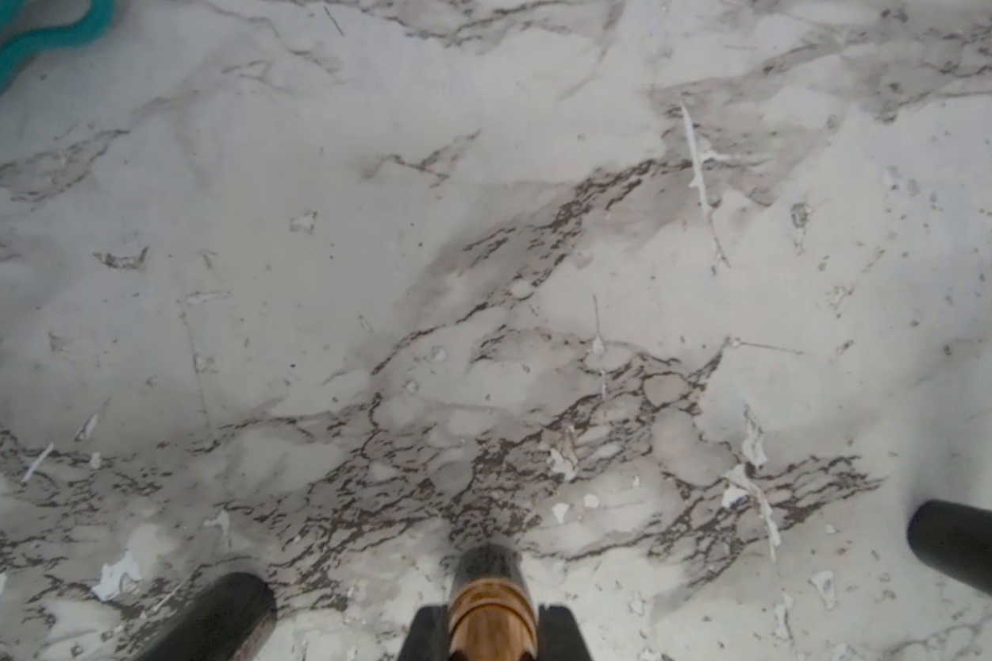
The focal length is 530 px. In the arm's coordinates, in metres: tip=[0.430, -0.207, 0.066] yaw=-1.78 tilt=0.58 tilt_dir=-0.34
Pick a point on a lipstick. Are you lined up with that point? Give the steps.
Lipstick: at (494, 639)
Where the gripper would land: (483, 628)
Error right in the picture ≈ 0.001 m
Error up in the picture ≈ 0.000 m
Picture right, in the arm's axes = (cos(yaw), sin(yaw)) = (cos(-1.78), sin(-1.78)) = (-0.208, -0.978)
Picture up, in the arm's axes = (-sin(yaw), cos(yaw)) = (0.978, -0.208)
Move = error right · picture right + error up · picture up = 0.001 · (-0.208, -0.978) + 0.000 · (0.978, -0.208) = (0.000, -0.001) m
New position = tip + move = (0.430, -0.207) + (0.000, -0.001) = (0.430, -0.208) m
Distance to move = √(0.000² + (-0.001)²) = 0.001 m
Lined up (within 0.02 m)? 0.001 < 0.02, so yes
